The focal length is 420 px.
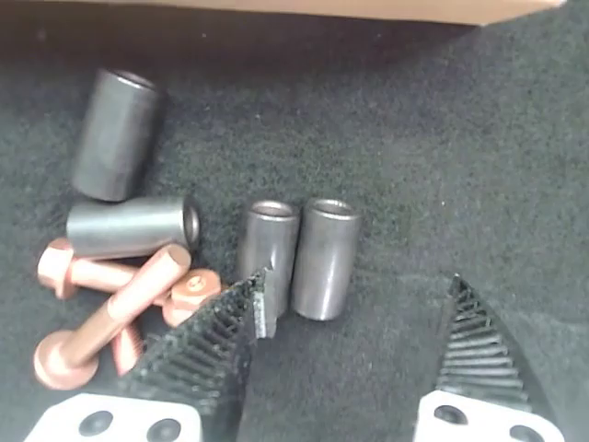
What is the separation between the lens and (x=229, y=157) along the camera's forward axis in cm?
13.4

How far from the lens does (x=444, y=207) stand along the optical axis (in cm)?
13.7

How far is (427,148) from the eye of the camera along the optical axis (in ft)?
0.430

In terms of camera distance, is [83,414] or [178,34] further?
[178,34]

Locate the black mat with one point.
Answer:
(433,166)

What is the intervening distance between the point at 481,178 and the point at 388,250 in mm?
37

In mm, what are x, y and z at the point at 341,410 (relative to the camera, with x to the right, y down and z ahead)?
(20, 76, 164)

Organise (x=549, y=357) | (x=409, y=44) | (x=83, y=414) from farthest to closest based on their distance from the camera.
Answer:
(x=549, y=357) → (x=409, y=44) → (x=83, y=414)

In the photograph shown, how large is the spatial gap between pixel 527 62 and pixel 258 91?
0.260 ft

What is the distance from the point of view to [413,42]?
0.398ft

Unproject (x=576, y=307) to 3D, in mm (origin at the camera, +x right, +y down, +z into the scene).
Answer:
(100, 32, 146)

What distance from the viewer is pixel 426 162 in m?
0.132

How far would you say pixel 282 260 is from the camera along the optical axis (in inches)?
5.20

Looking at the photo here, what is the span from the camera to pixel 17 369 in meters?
0.164

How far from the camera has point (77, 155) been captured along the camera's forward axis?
0.420 feet

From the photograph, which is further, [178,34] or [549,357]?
[549,357]
